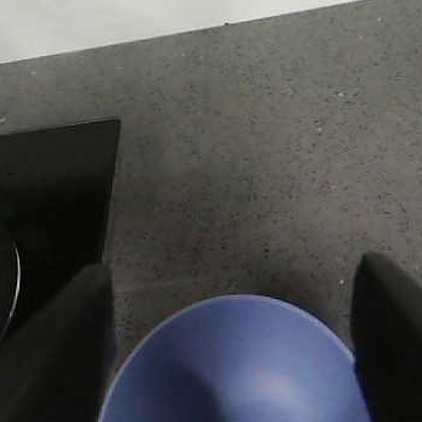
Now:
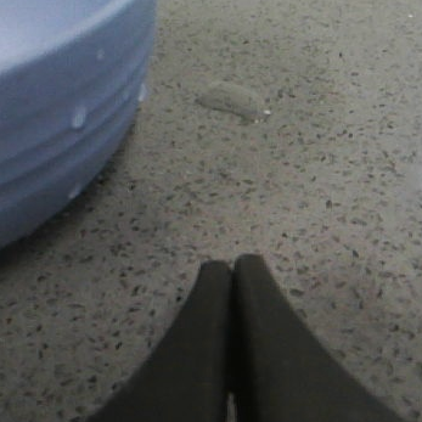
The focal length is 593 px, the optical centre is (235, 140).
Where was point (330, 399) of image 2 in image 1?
on the gripper
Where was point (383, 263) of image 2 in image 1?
out of view
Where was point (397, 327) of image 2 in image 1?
out of view
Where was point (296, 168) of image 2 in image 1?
out of view
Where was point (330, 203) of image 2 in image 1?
out of view
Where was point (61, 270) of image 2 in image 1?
out of view
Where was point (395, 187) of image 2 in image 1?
out of view
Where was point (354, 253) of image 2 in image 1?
out of view
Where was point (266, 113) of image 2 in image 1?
out of view
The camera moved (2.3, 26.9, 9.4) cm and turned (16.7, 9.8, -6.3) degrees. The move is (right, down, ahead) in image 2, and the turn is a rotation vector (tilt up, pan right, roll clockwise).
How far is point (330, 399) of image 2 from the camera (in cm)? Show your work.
Match in image 1: it moves with the camera, so can't triangulate
Depth by eye: about 6.9 cm
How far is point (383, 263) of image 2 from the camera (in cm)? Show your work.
Match in image 1: out of view, so can't triangulate
Depth by eye: about 16.3 cm
